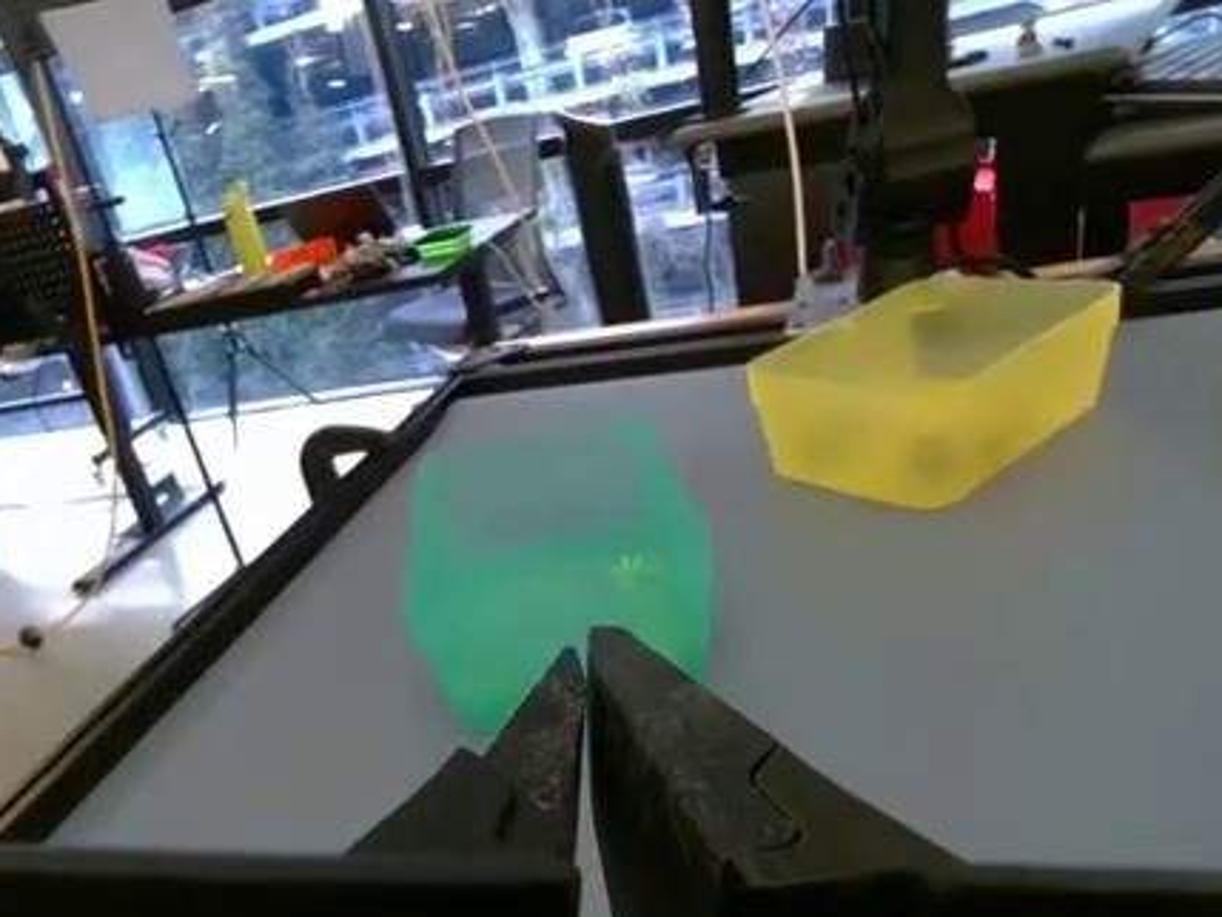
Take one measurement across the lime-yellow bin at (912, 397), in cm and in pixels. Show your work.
Real size ≈ 19.7 cm
Opposite edges: (775, 469), (1118, 301)
Size in the image = √((1118 − 775)² + (469 − 301)²) = 382 px
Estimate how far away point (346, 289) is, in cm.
197.3
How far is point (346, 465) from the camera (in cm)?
72.2
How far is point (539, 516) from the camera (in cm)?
49.3
